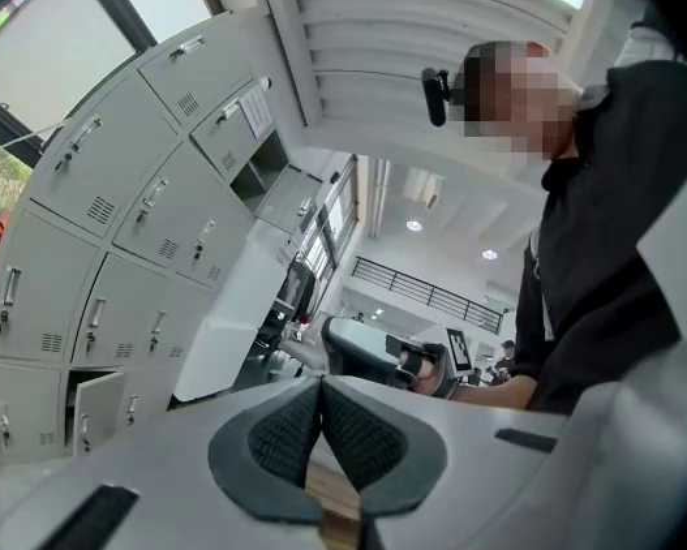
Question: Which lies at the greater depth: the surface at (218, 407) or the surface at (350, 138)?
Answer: The surface at (350, 138).

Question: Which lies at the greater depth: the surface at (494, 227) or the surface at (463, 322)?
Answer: The surface at (463, 322).

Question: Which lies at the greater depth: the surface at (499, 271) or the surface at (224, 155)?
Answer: The surface at (499, 271).

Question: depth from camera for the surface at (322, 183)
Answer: About 1.23 m.

